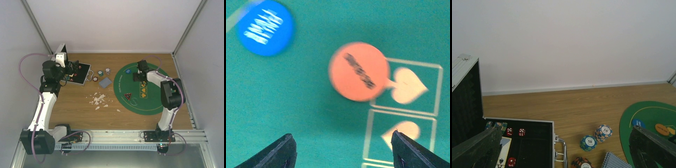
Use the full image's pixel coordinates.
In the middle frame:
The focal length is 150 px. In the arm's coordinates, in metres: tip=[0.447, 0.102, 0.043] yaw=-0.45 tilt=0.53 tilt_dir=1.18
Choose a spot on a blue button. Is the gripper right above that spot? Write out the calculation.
Blue button: pixel (265, 27)
Spot straight below the gripper: (345, 131)
Gap right in the picture ≈ -0.070 m
Gap up in the picture ≈ 0.092 m
Picture right, in the arm's axes = (cos(yaw), sin(yaw)) = (cos(-0.45), sin(-0.45)) = (0.900, -0.435)
Picture up, in the arm's axes = (-sin(yaw), cos(yaw)) = (0.435, 0.900)
Move = gap right · picture right + gap up · picture up = -0.070 · (0.900, -0.435) + 0.092 · (0.435, 0.900) = (-0.023, 0.113) m
New position = tip + move = (0.447, 0.102) + (-0.023, 0.113) = (0.424, 0.215) m
Length of the move = √((-0.023)² + 0.113²) = 0.115 m
Lined up (within 0.02 m)? 0.115 ≥ 0.02, so no
